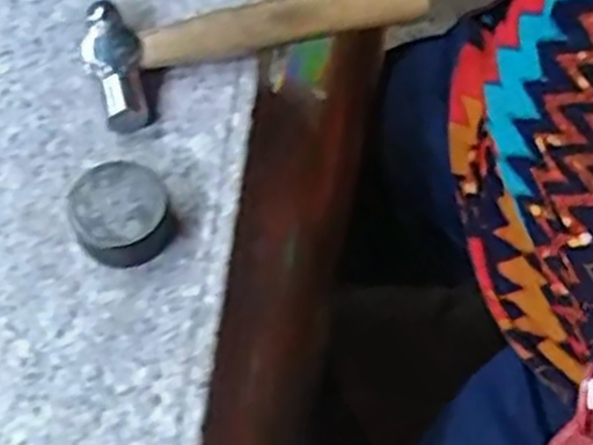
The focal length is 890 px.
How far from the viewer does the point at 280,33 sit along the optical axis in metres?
0.386

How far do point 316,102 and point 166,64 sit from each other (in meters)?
0.126

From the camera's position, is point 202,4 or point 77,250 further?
point 202,4

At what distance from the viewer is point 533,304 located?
1.450 ft

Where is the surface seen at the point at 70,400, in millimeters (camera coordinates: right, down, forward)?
(-84, 66, 325)

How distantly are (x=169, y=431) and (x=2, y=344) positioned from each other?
0.238ft

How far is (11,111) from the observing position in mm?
380

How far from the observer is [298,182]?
0.489m

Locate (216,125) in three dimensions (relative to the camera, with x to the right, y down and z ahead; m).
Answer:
(-0.035, -0.041, 0.379)

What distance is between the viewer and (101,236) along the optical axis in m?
0.334

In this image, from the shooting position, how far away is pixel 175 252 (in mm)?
351

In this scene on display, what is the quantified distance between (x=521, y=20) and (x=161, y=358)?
21.3 centimetres

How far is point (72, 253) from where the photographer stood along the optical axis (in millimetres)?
350

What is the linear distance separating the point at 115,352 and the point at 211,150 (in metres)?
0.095

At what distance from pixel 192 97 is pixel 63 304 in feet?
0.348

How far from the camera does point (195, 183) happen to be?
0.365m

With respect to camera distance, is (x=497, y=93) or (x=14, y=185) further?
(x=497, y=93)

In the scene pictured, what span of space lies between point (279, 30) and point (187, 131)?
0.060m

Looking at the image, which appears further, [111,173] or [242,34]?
[242,34]

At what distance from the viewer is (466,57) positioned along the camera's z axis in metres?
0.527

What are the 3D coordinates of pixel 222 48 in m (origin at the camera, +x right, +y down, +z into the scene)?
(-0.032, -0.076, 0.384)
